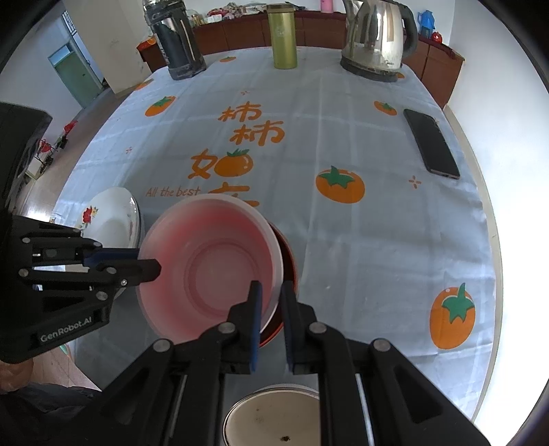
Is the spot at pixel <214, 309> nearer to the camera than the spot at pixel <418, 132>, or the other way round?
Weighing the spot at pixel <418, 132> against the spot at pixel <214, 309> for camera distance, the nearer is the spot at pixel <214, 309>.

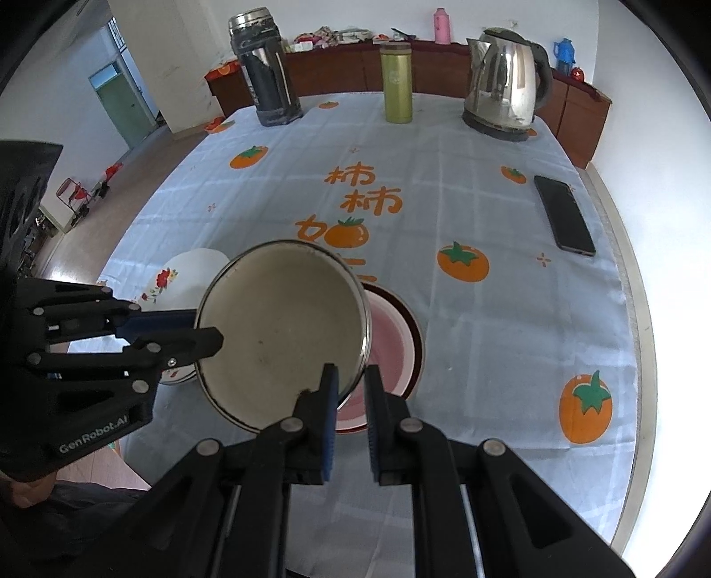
Is the spot at pixel <224, 100> nearer to the camera than the spot at pixel <513, 340>, or the other way round?
Weighing the spot at pixel <513, 340> against the spot at pixel <224, 100> for camera distance, the nearer is the spot at pixel <513, 340>.

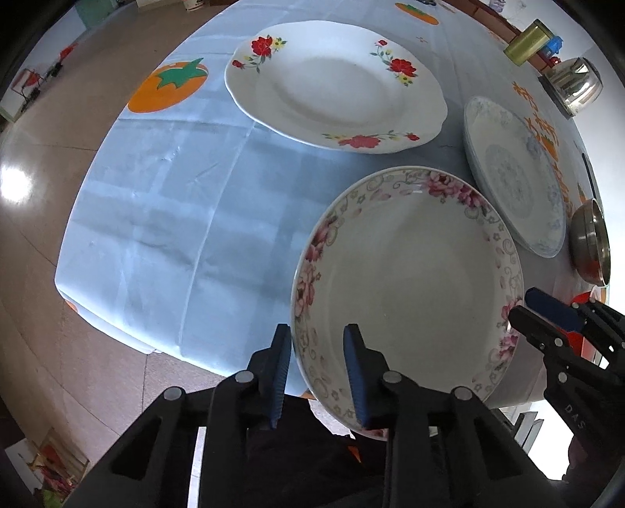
Is the spot at pixel <340, 384> nearer to the camera than the spot at pixel <406, 75>, or the other way round?
Weighing the spot at pixel <406, 75> against the spot at pixel <340, 384> for camera distance, the nearer is the spot at pixel <340, 384>.

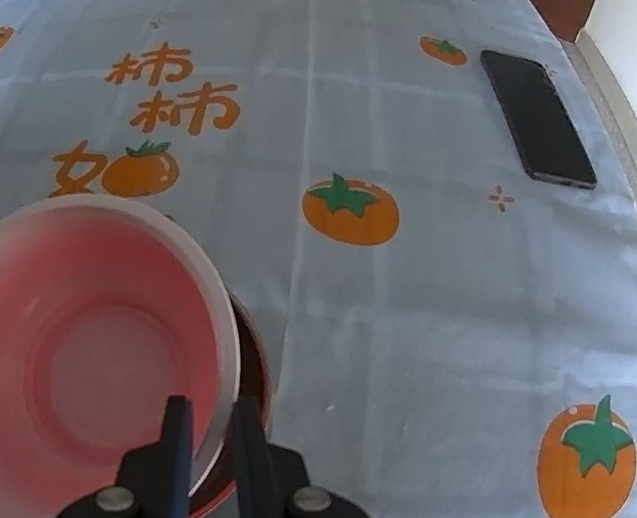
Is the spot at pixel <340, 293> nearer to the camera than the spot at pixel <402, 157>, or the other way round?
Weighing the spot at pixel <402, 157> against the spot at pixel <340, 293> for camera distance, the nearer is the spot at pixel <340, 293>.

